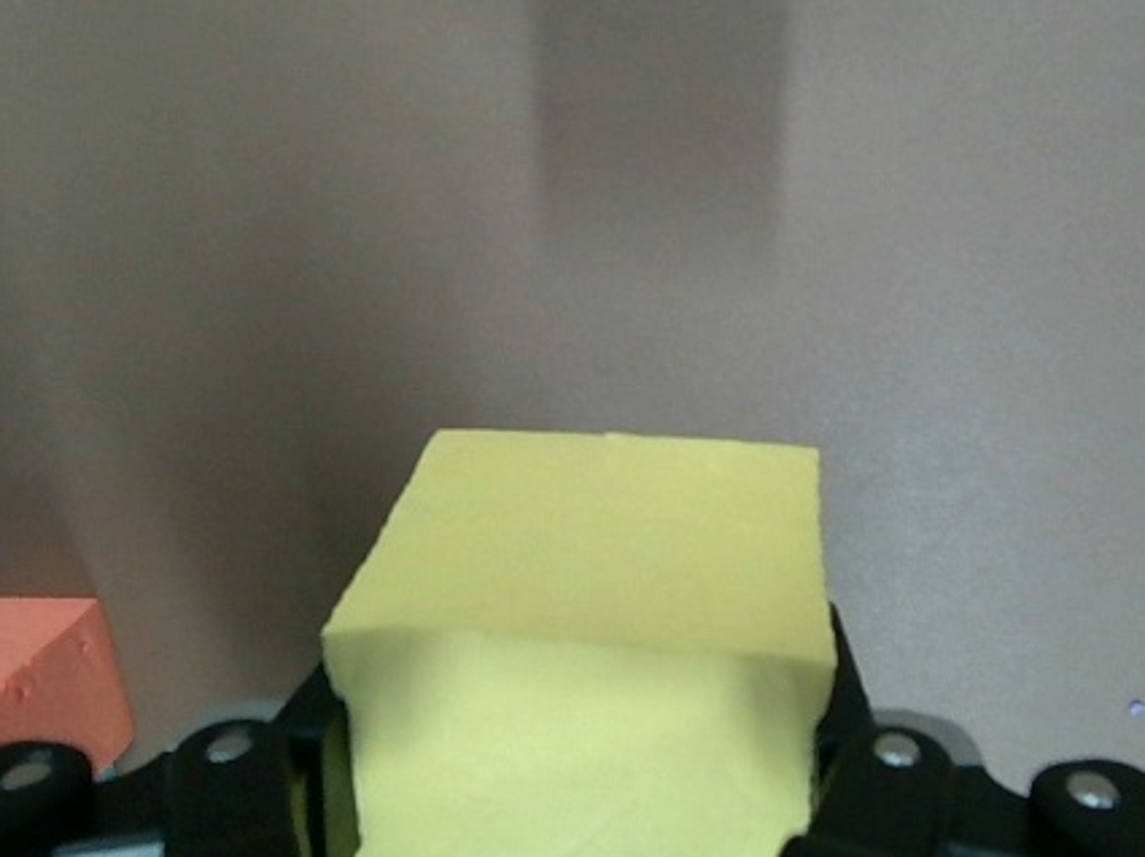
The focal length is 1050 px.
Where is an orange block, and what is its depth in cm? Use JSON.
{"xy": [1, 669], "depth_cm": 33.6}
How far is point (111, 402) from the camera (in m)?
0.349
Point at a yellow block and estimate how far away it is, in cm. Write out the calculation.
Pixel: (577, 648)
Opposite edges: (332, 677), (831, 677)
Apparent span = 831 - 332 = 499 px
Real span: about 6.0 cm
Distance from the camera = focal length * real span / apparent span = 1050 * 6.0 / 499 = 12.6 cm
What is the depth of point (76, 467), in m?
0.358
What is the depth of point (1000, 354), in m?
0.294
